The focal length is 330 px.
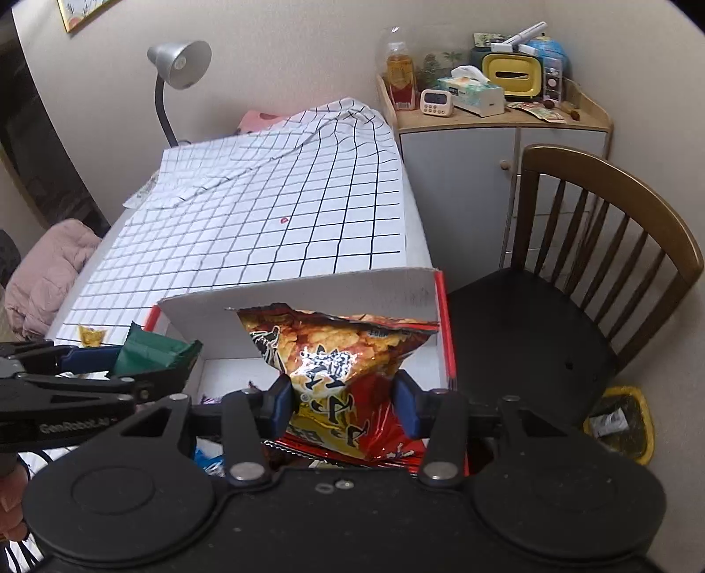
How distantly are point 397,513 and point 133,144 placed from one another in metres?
1.35

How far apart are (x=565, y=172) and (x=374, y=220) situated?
428 mm

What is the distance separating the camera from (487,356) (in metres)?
0.62

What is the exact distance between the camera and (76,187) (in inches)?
99.11

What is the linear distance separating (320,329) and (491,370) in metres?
0.57

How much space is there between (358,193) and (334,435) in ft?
1.59

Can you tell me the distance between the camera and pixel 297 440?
0.13m

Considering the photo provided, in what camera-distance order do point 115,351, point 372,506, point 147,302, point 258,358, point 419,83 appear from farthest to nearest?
1. point 419,83
2. point 147,302
3. point 258,358
4. point 115,351
5. point 372,506

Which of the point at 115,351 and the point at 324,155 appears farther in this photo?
the point at 324,155

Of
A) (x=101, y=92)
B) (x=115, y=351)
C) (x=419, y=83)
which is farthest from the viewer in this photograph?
(x=101, y=92)

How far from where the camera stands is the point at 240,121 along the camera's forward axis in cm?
93.0

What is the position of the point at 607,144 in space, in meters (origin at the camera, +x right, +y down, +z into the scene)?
(0.705, -0.419, 0.597)

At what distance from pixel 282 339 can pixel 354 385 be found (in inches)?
1.46

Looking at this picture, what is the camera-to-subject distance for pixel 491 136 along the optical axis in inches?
25.27

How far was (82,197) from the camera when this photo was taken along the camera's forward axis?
8.368 ft

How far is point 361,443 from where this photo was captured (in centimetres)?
12.4

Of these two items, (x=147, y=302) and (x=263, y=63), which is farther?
(x=263, y=63)

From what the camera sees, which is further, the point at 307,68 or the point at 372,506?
the point at 307,68

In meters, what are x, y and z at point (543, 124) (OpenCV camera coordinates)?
(0.472, -0.420, 0.596)

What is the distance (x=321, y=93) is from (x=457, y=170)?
49.8 centimetres

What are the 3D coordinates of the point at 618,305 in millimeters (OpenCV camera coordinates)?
(626, 12, 563)

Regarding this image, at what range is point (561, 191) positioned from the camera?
1.853 ft

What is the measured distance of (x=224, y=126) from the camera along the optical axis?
0.94 metres
